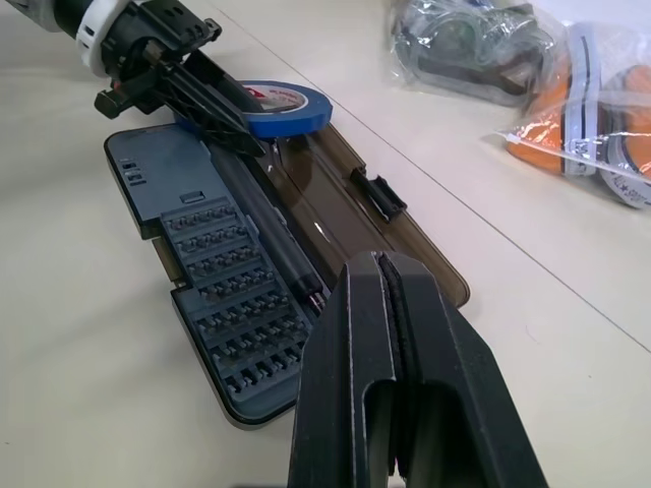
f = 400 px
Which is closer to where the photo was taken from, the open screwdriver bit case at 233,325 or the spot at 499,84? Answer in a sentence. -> Comparing the open screwdriver bit case at 233,325 with the spot at 499,84, the nearer to the camera is the open screwdriver bit case at 233,325.
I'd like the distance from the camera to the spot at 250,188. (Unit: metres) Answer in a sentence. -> The spot at 250,188 is at a depth of 0.256 metres.
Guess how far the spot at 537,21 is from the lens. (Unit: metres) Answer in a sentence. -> The depth of the spot at 537,21 is 0.445 metres.
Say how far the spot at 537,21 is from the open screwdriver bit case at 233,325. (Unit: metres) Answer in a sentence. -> Taking depth into account, the spot at 537,21 and the open screwdriver bit case at 233,325 are 0.477 metres apart.
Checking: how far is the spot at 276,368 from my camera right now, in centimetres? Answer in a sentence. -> The estimated depth of the spot at 276,368 from the camera is 19.3 centimetres.
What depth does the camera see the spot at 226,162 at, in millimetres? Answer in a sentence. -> The spot at 226,162 lies at roughly 262 millimetres from the camera.
